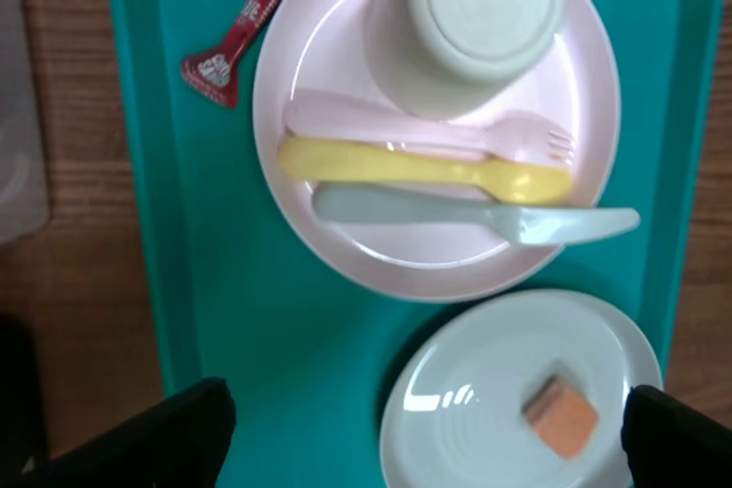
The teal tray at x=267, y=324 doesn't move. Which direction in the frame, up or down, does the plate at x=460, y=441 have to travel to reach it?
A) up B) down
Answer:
A) up
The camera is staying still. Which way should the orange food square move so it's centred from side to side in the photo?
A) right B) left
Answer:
B) left
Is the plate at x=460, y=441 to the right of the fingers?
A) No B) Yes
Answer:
B) Yes
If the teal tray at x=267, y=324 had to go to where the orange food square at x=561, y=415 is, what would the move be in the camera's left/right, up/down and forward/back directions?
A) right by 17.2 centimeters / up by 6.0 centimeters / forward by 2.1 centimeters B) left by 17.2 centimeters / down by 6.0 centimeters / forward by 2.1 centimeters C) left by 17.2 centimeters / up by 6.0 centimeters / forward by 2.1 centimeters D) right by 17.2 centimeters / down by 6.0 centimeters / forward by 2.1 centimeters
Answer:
D) right by 17.2 centimeters / down by 6.0 centimeters / forward by 2.1 centimeters
